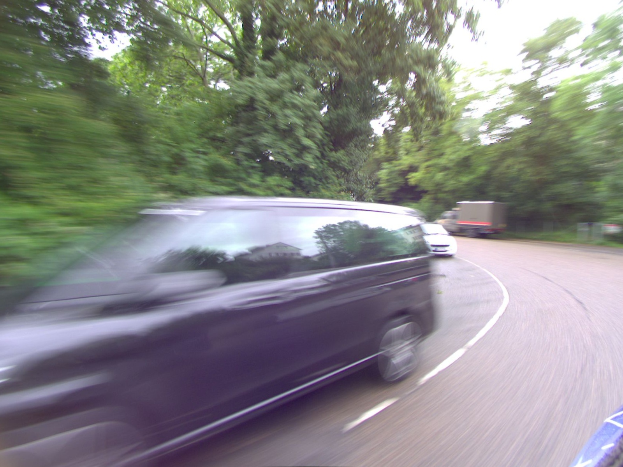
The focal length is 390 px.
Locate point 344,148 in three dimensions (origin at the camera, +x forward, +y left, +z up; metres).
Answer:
(14.05, -1.21, 2.98)

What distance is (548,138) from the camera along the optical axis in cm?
2977

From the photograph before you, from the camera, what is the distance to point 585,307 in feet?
25.0

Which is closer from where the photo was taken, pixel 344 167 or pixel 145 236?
pixel 145 236

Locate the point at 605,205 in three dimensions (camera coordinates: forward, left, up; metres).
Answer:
(31.96, -24.12, 2.24)

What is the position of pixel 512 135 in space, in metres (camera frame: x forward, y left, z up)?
(31.48, -16.35, 7.70)

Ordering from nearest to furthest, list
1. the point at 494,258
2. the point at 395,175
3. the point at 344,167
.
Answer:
1. the point at 344,167
2. the point at 494,258
3. the point at 395,175

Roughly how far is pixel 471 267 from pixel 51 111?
1276 cm

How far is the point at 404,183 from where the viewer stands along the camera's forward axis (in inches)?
1993

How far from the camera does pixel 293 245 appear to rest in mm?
3050

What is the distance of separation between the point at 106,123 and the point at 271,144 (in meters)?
5.00

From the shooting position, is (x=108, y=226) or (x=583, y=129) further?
(x=583, y=129)

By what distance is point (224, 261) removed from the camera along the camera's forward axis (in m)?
2.73

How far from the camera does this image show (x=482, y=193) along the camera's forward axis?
130 feet

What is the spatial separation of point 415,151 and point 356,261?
4592cm

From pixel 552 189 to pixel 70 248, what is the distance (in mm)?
38861

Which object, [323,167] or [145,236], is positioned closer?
[145,236]

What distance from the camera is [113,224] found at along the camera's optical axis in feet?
11.8

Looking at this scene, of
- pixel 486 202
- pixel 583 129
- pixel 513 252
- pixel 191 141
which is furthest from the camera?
pixel 486 202

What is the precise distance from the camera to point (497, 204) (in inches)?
1271

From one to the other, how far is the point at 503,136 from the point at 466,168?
4.01 metres

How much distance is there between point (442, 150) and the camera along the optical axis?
38793 mm

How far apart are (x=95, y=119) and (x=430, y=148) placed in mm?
38988
